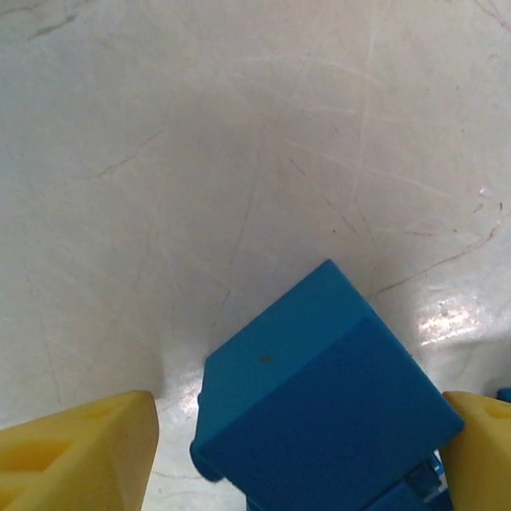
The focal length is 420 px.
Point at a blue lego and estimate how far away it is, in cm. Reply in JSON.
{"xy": [320, 412], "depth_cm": 7.0}
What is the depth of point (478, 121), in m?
0.094
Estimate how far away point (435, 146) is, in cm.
9.4
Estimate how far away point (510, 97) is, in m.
0.093
